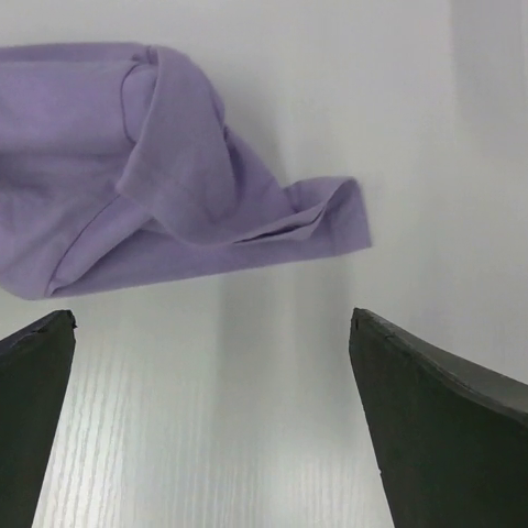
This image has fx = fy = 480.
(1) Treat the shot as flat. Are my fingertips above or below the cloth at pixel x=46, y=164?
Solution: The fingertips appear below the cloth at pixel x=46, y=164 in the shot.
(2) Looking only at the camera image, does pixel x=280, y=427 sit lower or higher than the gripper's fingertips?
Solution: Pixel x=280, y=427 is lower in the camera image.
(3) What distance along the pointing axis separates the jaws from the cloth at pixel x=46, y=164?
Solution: Roughly 12.2 cm ahead of the tips.
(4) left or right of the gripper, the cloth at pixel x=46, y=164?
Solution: Pretty sure it's left.
